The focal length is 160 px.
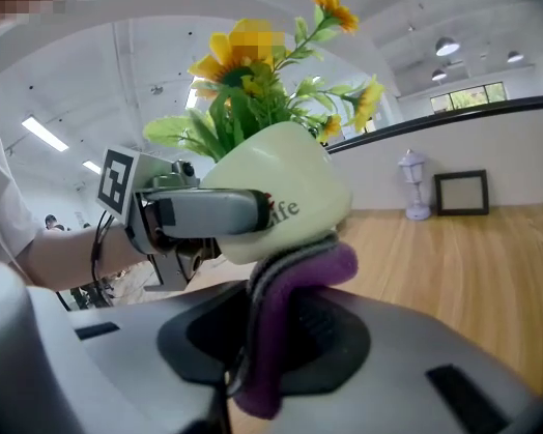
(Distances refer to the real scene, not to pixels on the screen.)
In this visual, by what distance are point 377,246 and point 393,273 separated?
0.340 feet

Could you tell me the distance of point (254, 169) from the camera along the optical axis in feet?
0.284

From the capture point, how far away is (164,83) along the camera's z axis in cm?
202.5

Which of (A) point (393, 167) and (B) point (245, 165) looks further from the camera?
(A) point (393, 167)

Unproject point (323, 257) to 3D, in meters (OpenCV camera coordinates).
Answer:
(0.032, 0.025, 0.093)

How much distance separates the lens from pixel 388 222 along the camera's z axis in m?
0.413

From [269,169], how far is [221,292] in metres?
0.078

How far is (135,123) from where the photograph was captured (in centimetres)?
256.2

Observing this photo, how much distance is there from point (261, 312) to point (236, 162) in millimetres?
89

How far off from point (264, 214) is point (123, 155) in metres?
0.125

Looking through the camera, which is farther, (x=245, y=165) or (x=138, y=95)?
(x=138, y=95)

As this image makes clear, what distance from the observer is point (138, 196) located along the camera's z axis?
0.322 ft

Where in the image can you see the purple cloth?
[268, 339]

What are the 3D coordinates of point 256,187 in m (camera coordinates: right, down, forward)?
(-0.009, -0.017, 0.088)

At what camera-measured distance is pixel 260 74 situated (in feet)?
0.274

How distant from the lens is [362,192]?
522 mm

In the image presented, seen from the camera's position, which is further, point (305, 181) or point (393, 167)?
point (393, 167)

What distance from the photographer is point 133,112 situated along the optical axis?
219.8 cm
